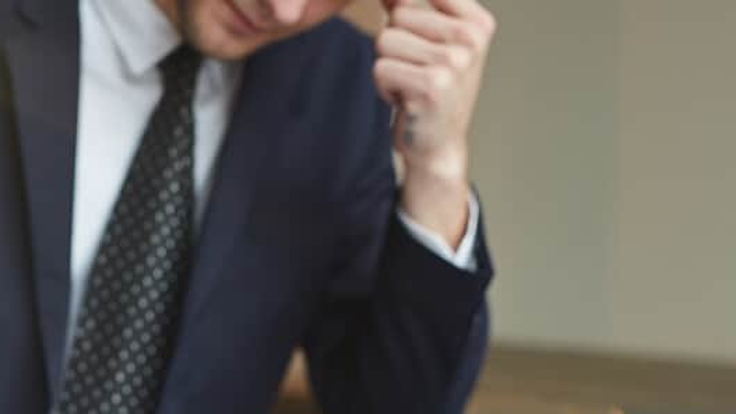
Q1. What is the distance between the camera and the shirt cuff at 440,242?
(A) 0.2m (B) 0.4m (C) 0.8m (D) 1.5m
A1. (D) 1.5m

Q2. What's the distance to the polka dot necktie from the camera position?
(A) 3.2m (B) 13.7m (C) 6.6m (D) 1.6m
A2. (D) 1.6m

